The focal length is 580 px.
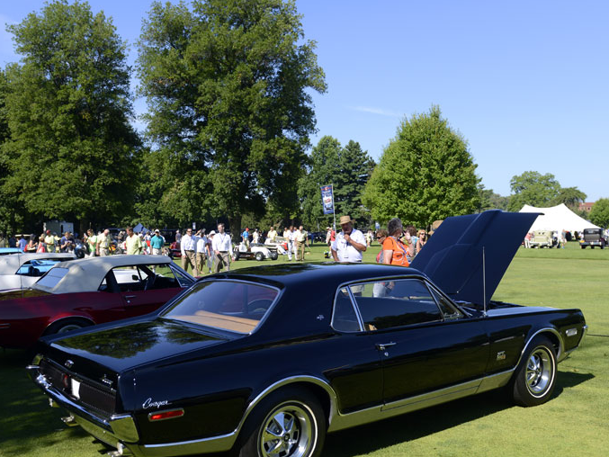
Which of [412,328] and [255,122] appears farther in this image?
[255,122]

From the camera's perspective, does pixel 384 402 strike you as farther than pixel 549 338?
No

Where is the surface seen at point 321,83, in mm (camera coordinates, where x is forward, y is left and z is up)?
(44098, -1263, 11003)

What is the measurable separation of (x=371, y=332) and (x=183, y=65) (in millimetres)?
40080

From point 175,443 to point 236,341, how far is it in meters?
0.78

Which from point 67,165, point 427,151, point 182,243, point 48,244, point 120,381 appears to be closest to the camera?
point 120,381

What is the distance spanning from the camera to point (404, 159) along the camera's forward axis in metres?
60.1

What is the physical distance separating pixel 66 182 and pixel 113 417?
126ft

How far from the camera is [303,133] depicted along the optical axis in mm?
43705

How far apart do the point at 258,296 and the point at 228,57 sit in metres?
39.7

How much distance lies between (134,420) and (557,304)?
11.9 meters

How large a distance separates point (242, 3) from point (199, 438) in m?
43.3

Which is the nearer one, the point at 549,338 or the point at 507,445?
the point at 507,445

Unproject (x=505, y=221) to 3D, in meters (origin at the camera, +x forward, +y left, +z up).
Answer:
(6.97, -2.35, 0.08)

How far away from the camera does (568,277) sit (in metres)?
20.8

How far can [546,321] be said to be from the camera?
236 inches

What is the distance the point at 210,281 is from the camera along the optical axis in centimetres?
525

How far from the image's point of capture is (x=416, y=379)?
4737mm

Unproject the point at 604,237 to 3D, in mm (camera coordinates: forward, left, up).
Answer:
(59496, -29795, -931)

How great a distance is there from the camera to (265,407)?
3876mm

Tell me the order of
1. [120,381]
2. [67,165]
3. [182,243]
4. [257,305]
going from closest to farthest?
1. [120,381]
2. [257,305]
3. [182,243]
4. [67,165]

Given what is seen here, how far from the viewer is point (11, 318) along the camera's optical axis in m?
7.15

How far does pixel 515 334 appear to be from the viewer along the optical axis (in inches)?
221
